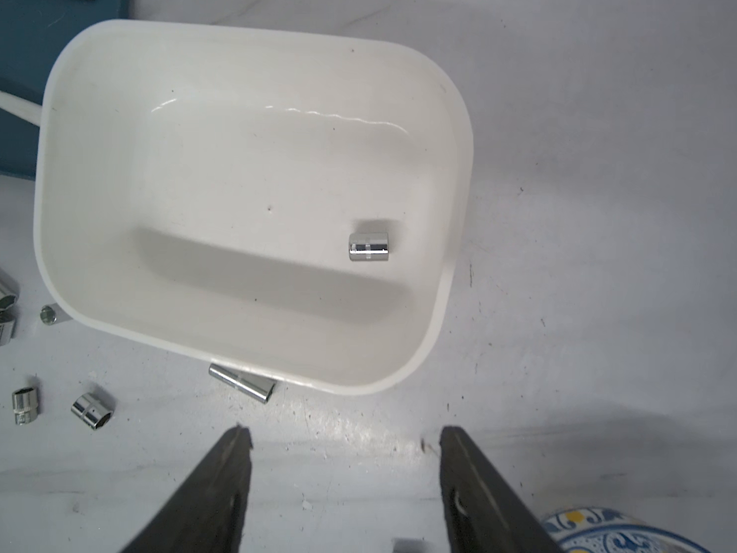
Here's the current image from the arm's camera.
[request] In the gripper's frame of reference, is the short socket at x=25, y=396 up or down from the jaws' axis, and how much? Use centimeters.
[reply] down: 14
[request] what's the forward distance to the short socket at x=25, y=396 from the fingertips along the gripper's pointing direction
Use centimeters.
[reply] 14
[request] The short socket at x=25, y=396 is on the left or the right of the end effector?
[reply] left
